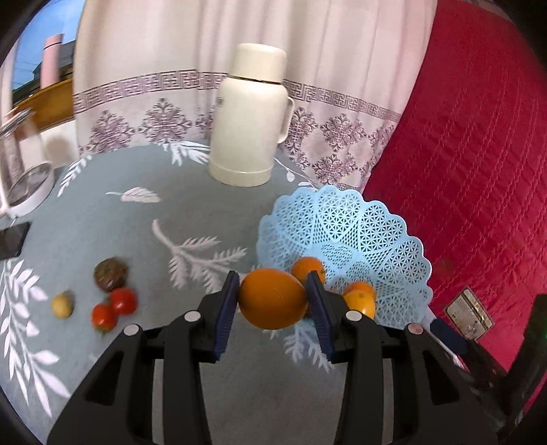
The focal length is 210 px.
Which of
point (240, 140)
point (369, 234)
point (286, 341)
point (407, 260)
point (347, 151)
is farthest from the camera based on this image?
point (347, 151)

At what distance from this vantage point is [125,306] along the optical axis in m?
0.151

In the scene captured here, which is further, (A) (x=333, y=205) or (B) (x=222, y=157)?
(B) (x=222, y=157)

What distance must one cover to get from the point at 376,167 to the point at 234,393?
1140 mm

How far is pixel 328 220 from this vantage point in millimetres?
294

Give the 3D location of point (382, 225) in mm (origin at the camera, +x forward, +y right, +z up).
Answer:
(277, 162, -3)

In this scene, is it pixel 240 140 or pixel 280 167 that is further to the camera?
pixel 280 167

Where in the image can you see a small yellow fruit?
(63, 304)

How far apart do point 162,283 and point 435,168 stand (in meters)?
1.049

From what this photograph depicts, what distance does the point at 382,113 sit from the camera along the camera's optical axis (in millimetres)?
717

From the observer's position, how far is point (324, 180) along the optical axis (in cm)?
81.7

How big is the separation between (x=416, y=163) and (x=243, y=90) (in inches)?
35.70

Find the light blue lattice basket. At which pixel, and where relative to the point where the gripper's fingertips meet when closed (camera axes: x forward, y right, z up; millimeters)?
(369, 225), offset (157, 144, 32)

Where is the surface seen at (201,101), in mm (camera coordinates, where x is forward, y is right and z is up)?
(451, -178, 314)

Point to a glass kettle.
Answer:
(21, 161)

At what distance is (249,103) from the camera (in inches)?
10.93

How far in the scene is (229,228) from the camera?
27.7 cm

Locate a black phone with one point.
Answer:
(12,238)

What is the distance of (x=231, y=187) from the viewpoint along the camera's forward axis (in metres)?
0.357

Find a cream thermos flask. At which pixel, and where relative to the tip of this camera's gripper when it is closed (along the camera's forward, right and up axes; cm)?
[251,116], offset (16.2, -3.1, 19.9)

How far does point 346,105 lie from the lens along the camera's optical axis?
0.616 metres

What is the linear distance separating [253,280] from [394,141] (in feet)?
3.656

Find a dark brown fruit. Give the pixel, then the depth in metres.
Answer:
(110,274), 0.167 metres
